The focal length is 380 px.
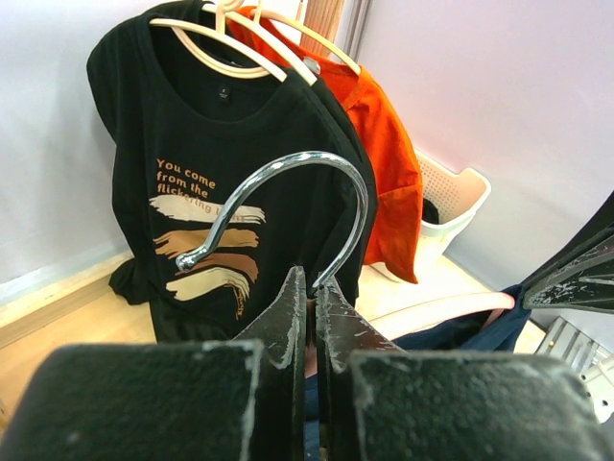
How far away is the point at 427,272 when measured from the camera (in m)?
0.88

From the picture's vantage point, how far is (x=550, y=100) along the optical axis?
2.251 ft

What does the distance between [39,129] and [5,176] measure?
92mm

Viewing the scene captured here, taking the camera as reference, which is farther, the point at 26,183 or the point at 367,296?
the point at 367,296

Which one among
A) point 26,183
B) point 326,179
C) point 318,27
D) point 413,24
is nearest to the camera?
point 326,179

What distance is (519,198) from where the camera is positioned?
0.80 m

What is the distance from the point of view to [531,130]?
72.9 centimetres

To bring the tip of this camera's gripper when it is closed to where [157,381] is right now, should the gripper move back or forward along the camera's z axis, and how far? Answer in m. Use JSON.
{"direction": "back", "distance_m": 0.117}

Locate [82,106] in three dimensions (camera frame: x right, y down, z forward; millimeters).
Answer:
(-366, -199, 590)

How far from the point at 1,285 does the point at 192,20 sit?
59.8 centimetres

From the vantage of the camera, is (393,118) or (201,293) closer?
(393,118)

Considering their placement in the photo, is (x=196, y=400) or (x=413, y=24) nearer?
(x=196, y=400)

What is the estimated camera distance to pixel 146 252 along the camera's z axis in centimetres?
61.9

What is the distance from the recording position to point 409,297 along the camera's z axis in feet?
2.68

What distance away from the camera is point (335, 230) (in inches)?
15.41

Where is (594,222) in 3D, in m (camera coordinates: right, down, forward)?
(0.178, -0.006, 0.234)

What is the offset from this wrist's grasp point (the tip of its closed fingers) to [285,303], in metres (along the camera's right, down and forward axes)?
(-0.008, 0.001, -0.043)

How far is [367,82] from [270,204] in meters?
0.18

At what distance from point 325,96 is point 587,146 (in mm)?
561

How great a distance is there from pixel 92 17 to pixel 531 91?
2.465 feet

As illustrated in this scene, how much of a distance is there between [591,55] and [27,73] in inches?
34.42

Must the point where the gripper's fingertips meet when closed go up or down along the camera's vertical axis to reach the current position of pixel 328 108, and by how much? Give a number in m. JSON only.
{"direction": "up", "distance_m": 0.148}

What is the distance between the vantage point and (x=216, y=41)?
15.58 inches

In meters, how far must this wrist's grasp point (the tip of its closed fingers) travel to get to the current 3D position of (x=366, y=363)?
0.12

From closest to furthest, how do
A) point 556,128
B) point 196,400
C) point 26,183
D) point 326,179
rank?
1. point 196,400
2. point 326,179
3. point 26,183
4. point 556,128

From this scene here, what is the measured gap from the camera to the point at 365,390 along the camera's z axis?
3.2 centimetres

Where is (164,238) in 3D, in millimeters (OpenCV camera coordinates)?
(-229, 12, 579)
